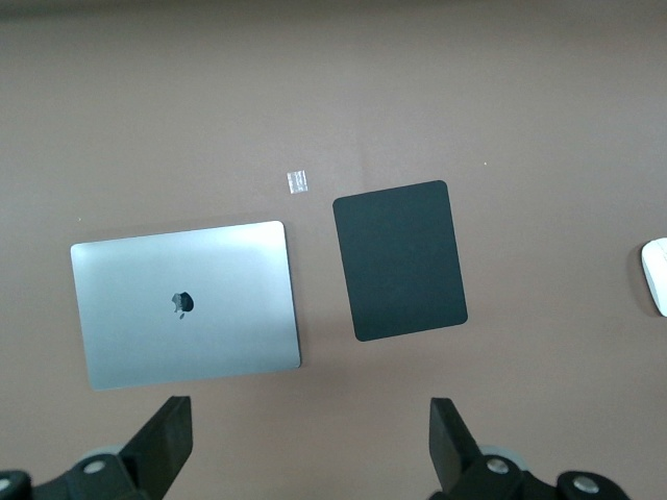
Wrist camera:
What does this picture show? A closed silver laptop, a dark mouse pad and a partly visible white mouse lie on a plain beige-grey surface, with two black gripper fingers at the bottom edge.
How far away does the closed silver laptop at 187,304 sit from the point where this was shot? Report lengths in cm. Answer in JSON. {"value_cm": 56.9}
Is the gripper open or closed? It is open.
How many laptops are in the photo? There is one laptop.
